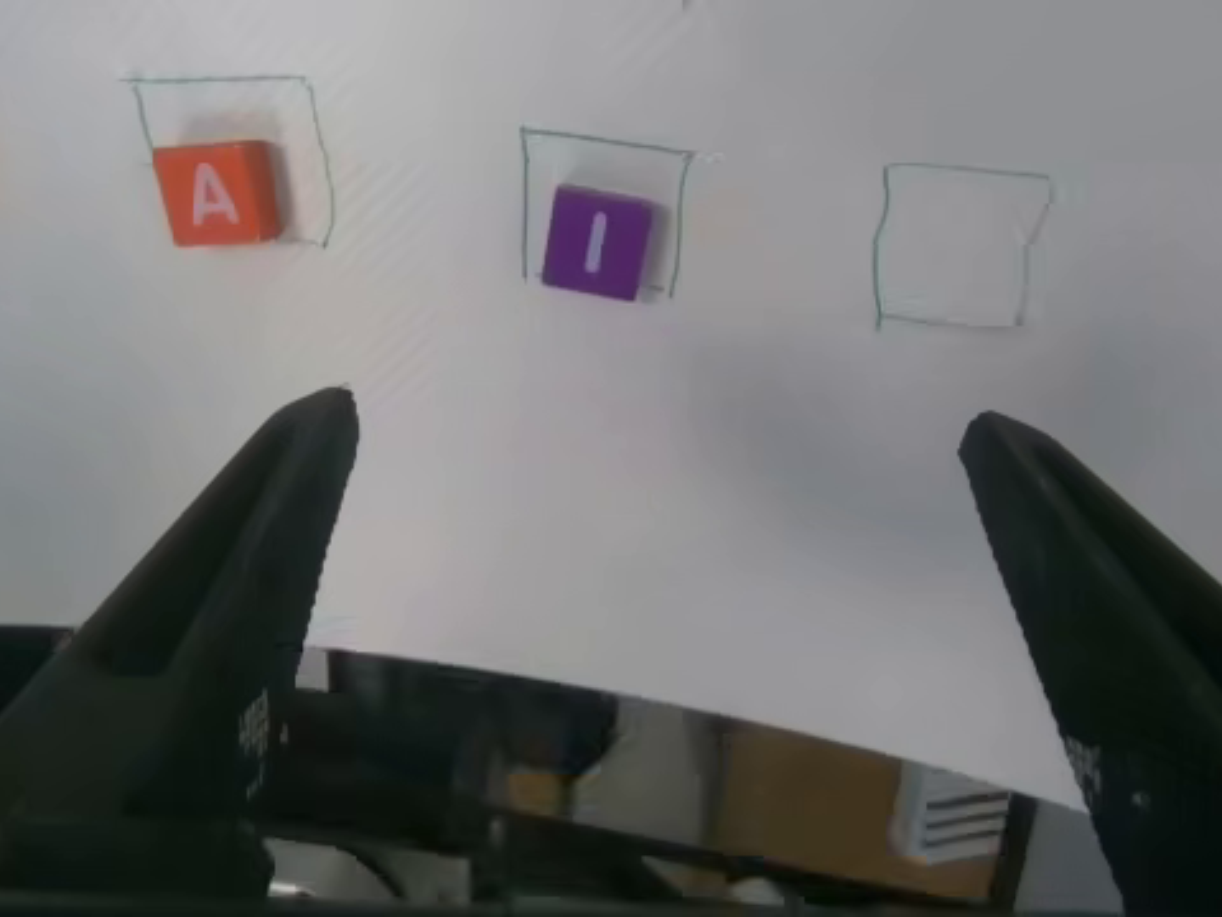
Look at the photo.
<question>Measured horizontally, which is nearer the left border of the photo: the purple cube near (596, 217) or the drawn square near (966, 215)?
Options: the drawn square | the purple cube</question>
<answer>the purple cube</answer>
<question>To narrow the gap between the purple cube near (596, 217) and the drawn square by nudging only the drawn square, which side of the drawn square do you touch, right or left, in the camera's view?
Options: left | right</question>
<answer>right</answer>
